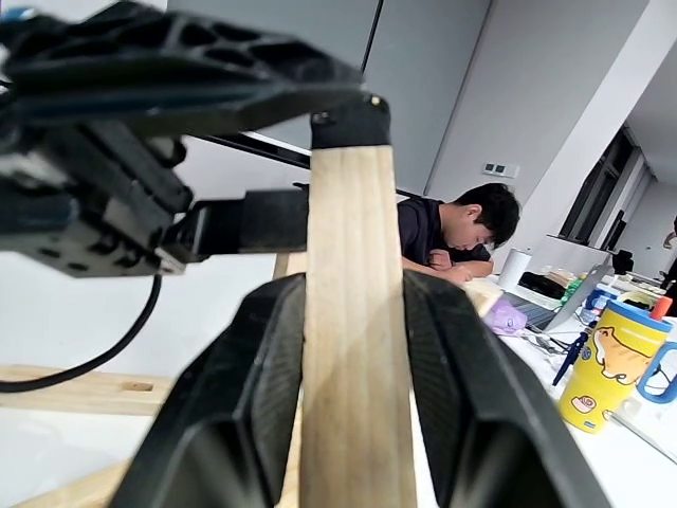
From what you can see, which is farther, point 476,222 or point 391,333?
point 476,222

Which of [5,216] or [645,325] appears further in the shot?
[645,325]

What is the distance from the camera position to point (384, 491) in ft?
0.242

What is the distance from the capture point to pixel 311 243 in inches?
3.69

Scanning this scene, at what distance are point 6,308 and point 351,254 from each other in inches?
20.47

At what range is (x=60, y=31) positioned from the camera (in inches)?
2.97

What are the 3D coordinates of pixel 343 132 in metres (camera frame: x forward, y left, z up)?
(0.106, 0.001, 0.045)

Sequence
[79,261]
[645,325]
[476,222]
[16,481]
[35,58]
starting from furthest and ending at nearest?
[476,222] → [645,325] → [16,481] → [79,261] → [35,58]

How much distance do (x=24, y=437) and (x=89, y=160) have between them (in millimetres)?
308

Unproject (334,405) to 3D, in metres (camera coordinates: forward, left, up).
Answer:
(0.080, 0.002, -0.034)

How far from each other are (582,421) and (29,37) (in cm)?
70.7

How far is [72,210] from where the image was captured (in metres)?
0.079

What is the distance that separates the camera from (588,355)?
20.50 inches

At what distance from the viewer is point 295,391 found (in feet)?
0.259

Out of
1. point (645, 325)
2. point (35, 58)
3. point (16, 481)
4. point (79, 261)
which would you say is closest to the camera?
point (35, 58)

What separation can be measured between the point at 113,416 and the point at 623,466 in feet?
2.156

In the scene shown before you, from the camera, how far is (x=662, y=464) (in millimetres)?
486

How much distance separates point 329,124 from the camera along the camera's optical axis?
107 millimetres

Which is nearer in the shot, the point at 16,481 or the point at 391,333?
the point at 391,333

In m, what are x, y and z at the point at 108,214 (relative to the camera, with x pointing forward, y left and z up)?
(0.092, 0.068, 0.016)

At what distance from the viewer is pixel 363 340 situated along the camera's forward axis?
8.6 cm

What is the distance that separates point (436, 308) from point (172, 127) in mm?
73

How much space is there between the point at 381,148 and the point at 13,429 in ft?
1.224
